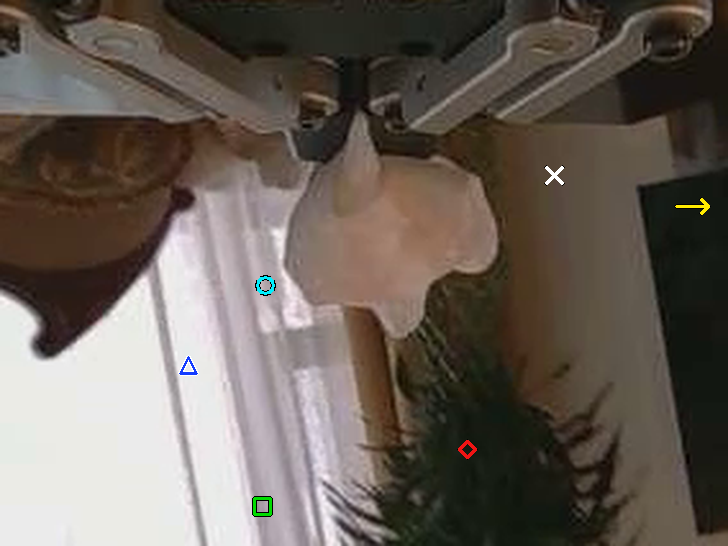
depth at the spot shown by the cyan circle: 9.4 feet
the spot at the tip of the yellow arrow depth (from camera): 8.3 feet
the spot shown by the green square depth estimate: 9.0 feet
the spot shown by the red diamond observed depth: 7.3 feet
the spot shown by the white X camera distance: 10.1 feet
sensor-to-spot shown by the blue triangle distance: 8.7 feet
